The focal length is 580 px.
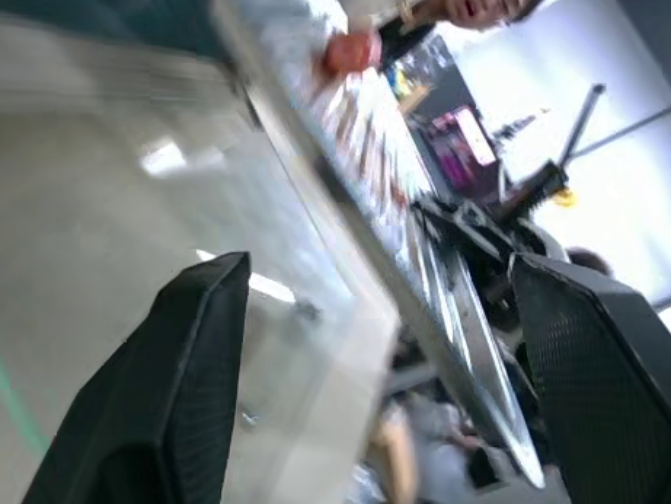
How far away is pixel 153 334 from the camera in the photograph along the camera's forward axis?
0.071 meters

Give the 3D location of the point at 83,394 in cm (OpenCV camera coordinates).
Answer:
(-2.9, 1.6, 6.7)

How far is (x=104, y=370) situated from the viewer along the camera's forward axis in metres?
0.068

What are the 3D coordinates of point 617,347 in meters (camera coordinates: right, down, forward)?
(0.033, 0.011, 0.067)

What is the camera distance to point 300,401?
1.028 feet

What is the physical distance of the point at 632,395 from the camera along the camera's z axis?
0.209ft

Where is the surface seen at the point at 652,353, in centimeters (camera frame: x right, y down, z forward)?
(3.6, 1.2, 6.5)

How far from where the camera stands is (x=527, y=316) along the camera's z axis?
10.1 cm

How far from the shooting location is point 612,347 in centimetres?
6.8

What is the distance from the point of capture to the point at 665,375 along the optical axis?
0.063 metres

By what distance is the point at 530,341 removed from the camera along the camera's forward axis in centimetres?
10.0

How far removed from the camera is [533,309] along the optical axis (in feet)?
0.320
